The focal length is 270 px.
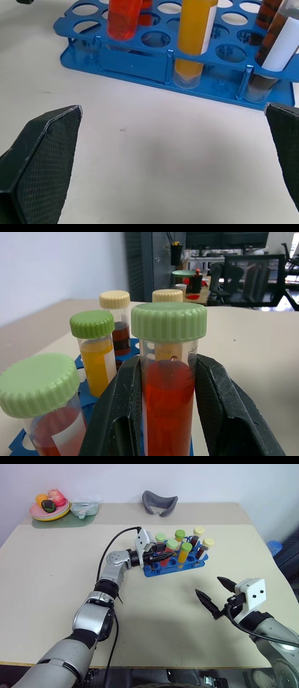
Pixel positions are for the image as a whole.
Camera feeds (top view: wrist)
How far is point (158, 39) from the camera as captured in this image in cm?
25.6

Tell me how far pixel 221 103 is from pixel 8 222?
0.219m

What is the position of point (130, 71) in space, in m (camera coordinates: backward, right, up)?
(-0.261, -0.019, 0.041)

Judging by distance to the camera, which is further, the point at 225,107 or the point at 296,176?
the point at 225,107

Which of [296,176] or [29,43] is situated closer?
[296,176]

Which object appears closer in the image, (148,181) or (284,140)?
(284,140)

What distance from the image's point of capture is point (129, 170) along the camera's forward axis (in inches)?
7.79

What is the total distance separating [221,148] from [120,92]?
10.7 centimetres

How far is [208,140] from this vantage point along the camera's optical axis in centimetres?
22.0

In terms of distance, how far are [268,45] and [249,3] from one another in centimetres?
13.7

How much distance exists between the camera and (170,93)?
257 mm

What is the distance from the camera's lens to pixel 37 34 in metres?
0.315

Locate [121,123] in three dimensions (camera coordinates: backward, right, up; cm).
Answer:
(-23.0, -2.4, -1.0)

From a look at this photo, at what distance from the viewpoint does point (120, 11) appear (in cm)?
22.4

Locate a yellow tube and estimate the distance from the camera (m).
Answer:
(198, 26), 0.214 m

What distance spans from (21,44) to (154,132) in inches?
7.67

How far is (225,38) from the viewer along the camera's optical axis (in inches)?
9.83

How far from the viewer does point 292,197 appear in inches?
3.35
